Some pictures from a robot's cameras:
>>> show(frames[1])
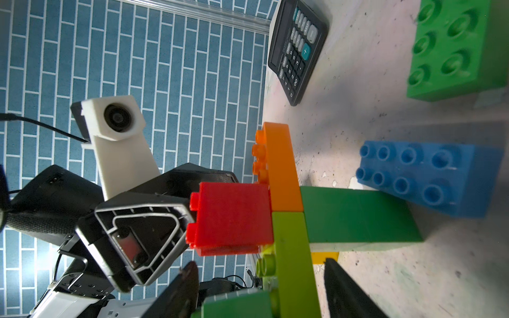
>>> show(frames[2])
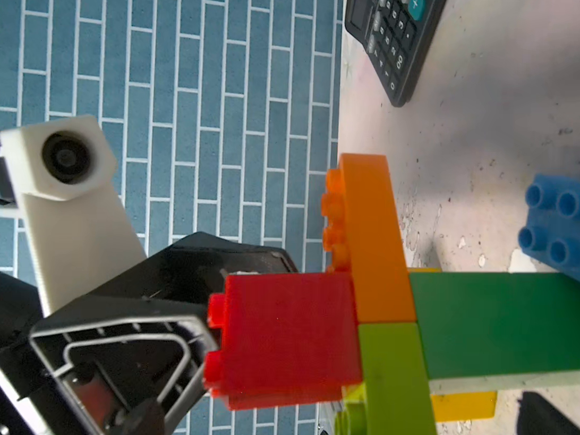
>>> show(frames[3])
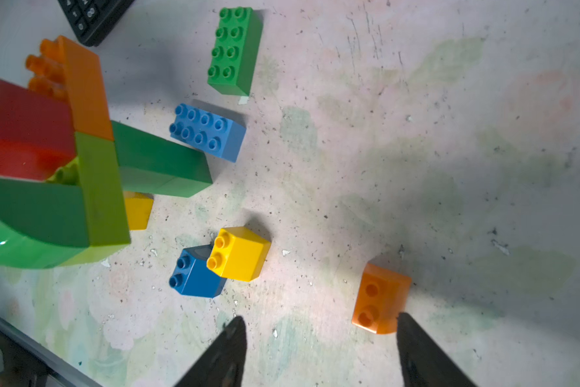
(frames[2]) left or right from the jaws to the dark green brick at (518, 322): Right
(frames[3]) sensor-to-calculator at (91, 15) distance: 264 millimetres
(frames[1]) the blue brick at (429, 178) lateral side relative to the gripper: Right
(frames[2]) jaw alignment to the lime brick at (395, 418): Right 16 millimetres and down 1 millimetre
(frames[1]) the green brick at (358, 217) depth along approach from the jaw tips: 22 millimetres
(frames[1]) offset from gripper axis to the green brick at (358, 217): Right 60 millimetres and up 13 millimetres
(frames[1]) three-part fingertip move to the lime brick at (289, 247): Right 16 millimetres, up 12 millimetres and forward 1 millimetre
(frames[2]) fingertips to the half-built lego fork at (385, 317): 28 millimetres
